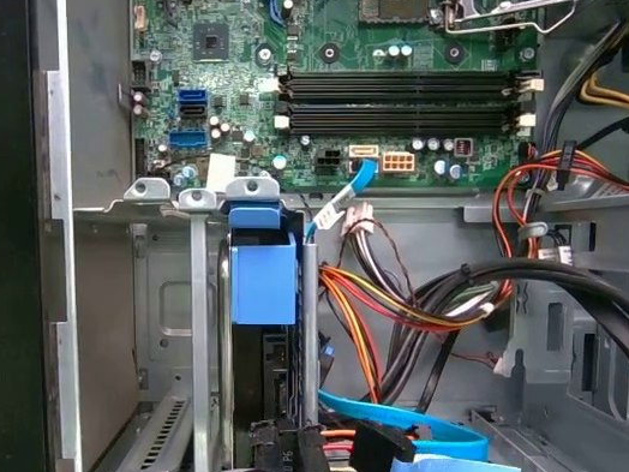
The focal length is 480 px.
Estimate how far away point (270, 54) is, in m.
0.28
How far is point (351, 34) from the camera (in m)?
0.28
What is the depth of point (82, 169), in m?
0.21
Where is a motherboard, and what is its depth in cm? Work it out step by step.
Position in the image: (297, 79)
Endpoints: (130, 85), (538, 85)
Apparent span = 538 - 130 = 408 px
Actual span ≈ 23.4 cm
Depth = focal length · actual span / apparent span = 480 · 23.4 / 408 = 27.5 cm
